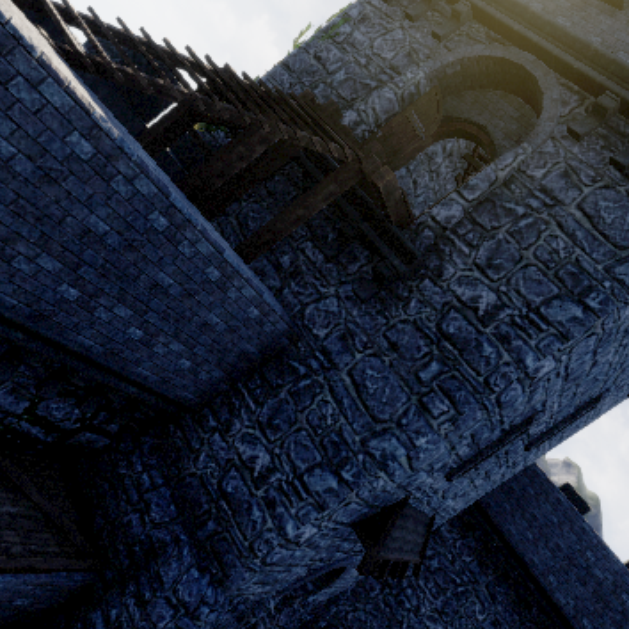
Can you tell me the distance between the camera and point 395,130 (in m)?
13.0

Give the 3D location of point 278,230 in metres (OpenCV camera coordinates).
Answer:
(-0.69, -1.49, 10.06)

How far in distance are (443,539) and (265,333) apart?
604 inches

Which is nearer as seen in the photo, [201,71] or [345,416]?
[201,71]

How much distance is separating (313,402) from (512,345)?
141 inches

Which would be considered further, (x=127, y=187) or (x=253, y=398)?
(x=253, y=398)

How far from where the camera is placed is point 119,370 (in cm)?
876

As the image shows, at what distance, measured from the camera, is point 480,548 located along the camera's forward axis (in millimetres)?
21592

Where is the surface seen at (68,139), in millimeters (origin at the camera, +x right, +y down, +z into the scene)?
(-2536, -1792, 5621)

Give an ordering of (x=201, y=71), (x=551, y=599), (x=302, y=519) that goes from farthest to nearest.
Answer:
(x=551, y=599) → (x=302, y=519) → (x=201, y=71)

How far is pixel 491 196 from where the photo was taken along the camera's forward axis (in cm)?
1113

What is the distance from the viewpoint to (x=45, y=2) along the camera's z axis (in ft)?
21.1

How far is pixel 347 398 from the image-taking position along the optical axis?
10.4 m

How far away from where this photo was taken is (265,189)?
12916 mm

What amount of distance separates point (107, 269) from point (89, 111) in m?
2.23

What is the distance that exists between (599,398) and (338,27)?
36.5 ft

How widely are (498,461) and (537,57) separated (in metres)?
9.13

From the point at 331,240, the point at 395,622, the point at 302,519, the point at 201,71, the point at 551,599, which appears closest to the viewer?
the point at 201,71

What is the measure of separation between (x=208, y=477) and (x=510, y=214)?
745 cm

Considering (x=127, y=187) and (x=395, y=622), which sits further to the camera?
(x=395, y=622)

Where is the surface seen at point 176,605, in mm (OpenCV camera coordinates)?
(-2322, 4840, 9220)

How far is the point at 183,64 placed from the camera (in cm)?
782

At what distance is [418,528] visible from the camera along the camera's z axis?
572 inches
